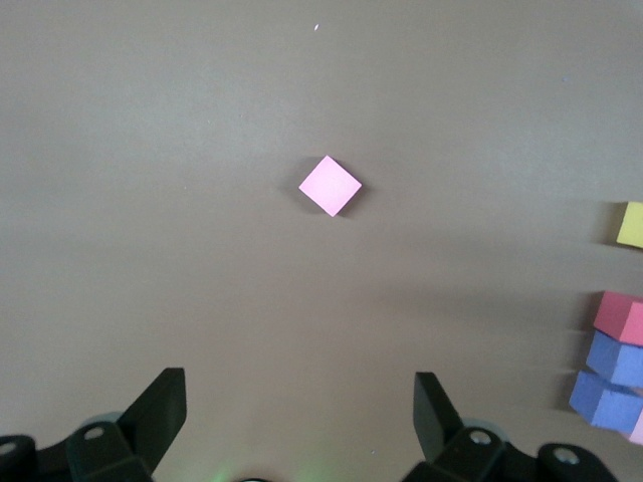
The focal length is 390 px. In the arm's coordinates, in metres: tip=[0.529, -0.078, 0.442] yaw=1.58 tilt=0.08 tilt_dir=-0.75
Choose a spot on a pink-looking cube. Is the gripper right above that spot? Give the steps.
Pink-looking cube: pixel (329, 185)
Spot straight below the gripper: (333, 244)
Gap right in the image ≈ -0.002 m
Gap up in the image ≈ 0.090 m
Image right, in the arm's axes = (cos(yaw), sin(yaw)) = (cos(1.58), sin(1.58)) = (-0.009, 1.000)
Image up, in the arm's axes = (-sin(yaw), cos(yaw)) = (-1.000, -0.009)
Move = gap right * image right + gap up * image up = -0.002 * (-0.009, 1.000) + 0.090 * (-1.000, -0.009) = (-0.090, -0.003) m
Goal = tip + move = (0.529, -0.078) + (-0.090, -0.003) = (0.439, -0.081) m
Length of the move = sqrt((-0.090)^2 + (-0.003)^2) = 0.090 m
Lined up (within 0.02 m)? 0.090 >= 0.02, so no
